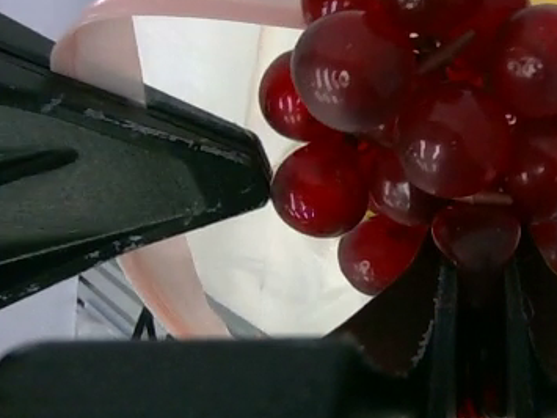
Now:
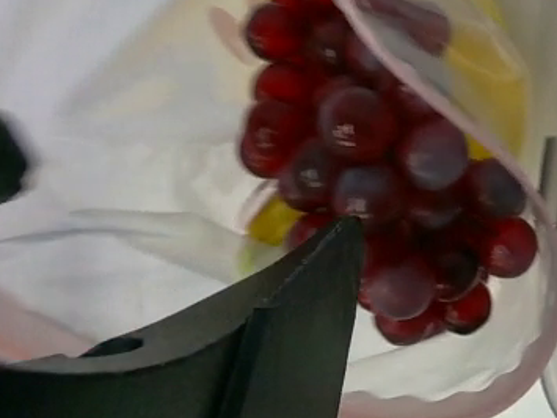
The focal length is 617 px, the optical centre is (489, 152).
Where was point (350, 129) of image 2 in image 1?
moved
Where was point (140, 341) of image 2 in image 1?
on the gripper
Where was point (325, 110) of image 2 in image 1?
moved
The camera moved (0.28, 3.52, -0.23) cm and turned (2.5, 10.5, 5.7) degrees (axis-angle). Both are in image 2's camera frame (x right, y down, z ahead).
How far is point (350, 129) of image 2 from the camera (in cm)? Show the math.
Same point in image 1: it moved, so can't triangulate
Estimated depth ≈ 16.6 cm
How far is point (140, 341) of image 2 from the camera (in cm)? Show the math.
Same point in image 1: it moves with the camera, so can't triangulate
Estimated depth ≈ 7.8 cm
